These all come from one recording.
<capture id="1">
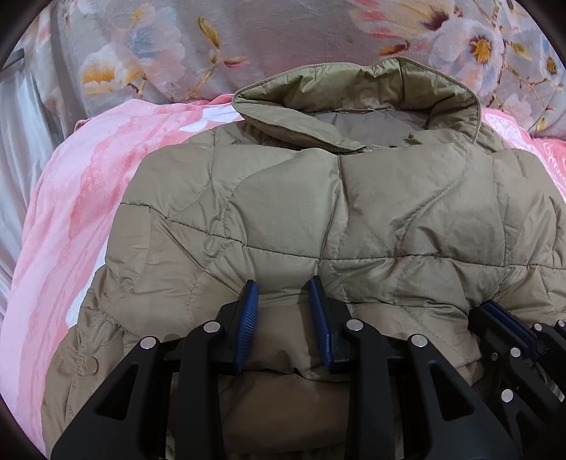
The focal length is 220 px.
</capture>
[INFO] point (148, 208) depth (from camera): 137 mm
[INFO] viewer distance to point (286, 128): 162 mm
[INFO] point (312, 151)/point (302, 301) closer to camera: point (302, 301)
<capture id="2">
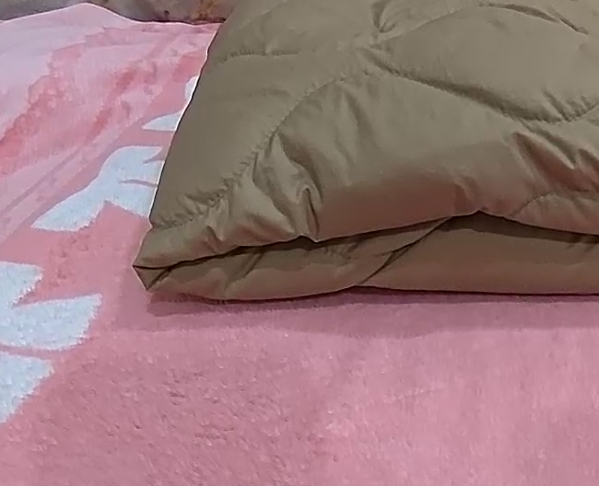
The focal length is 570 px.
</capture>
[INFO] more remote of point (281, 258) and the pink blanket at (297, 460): point (281, 258)
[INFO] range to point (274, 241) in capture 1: 123 mm
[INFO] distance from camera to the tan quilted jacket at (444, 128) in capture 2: 175 mm
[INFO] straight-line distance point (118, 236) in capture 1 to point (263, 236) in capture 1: 112 mm
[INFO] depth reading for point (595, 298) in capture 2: 201 mm
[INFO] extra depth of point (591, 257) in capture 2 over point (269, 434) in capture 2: 26 mm
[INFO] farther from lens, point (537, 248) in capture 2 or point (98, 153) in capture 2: point (98, 153) in capture 2
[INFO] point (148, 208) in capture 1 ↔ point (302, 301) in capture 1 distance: 124 mm
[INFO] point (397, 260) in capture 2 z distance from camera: 203 mm
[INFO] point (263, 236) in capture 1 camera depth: 125 mm
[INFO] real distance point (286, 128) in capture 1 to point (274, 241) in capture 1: 97 mm
